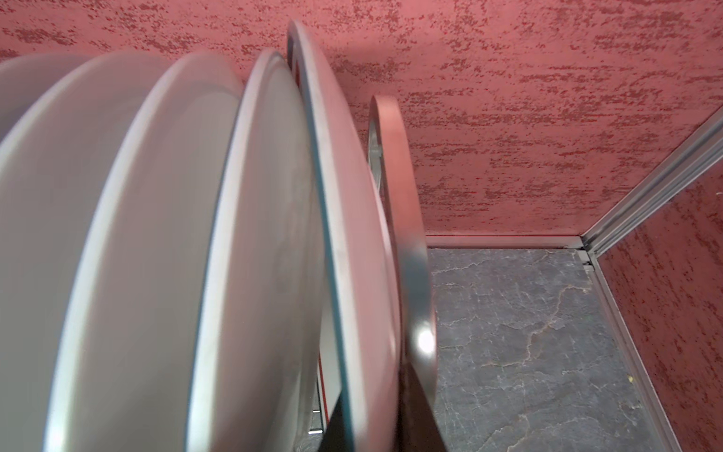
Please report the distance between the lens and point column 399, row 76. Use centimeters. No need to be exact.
33
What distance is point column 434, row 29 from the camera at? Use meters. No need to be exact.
0.29
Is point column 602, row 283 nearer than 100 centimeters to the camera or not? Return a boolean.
true
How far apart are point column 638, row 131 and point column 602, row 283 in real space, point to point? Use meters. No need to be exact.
0.31
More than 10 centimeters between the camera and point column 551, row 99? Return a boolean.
true
